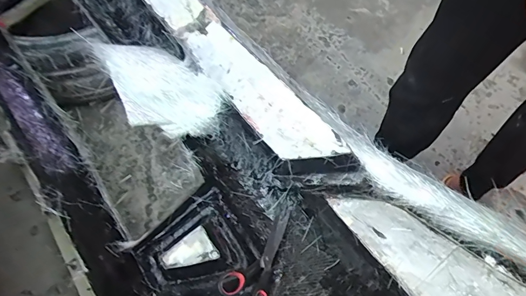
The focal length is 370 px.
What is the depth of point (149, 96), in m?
0.753
